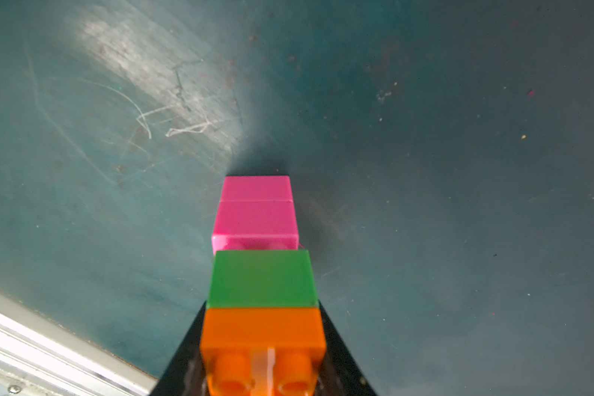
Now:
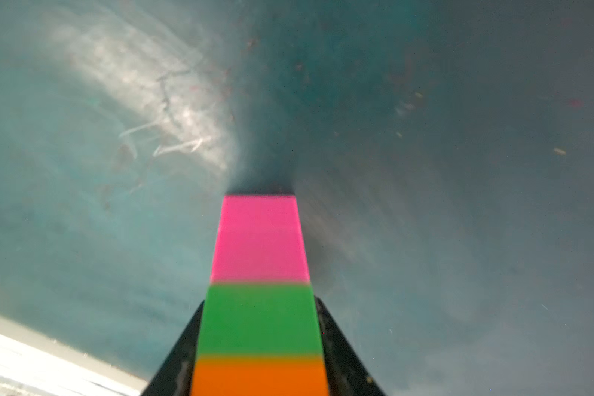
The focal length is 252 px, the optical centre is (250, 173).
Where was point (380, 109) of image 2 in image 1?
[363, 97]
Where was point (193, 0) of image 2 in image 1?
[205, 1]
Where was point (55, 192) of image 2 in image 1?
[76, 170]
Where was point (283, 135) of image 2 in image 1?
[279, 119]
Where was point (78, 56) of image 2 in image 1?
[107, 47]
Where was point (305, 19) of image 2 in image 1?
[297, 18]
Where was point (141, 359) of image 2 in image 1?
[143, 347]
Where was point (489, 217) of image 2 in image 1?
[467, 201]
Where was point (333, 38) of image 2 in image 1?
[321, 34]
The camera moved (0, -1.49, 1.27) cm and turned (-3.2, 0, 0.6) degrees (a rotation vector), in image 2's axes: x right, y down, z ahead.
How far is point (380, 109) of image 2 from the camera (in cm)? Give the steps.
Same point in image 1: (363, 97)
Lens distortion: small
Without the rotation = (363, 97) rotated by (3.2, 0, -0.6) degrees = (364, 80)
Shift in y = 80 − 109 = -29 px
Pixels from centre = 80 − 173 = -93 px
Depth = (focal length × move down − pixels from centre × move ahead) / shift = (252 × (-1.49) − (-93) × 1.27) / (-29) = (-375.48 − (-118.11)) / (-29) = -257.37 / (-29) = 8.9 cm
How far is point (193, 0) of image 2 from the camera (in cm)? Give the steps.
Same point in image 1: (205, 1)
Lens distortion: small, but non-square pixels can throw off triangulation
Depth ≈ 7.4 cm
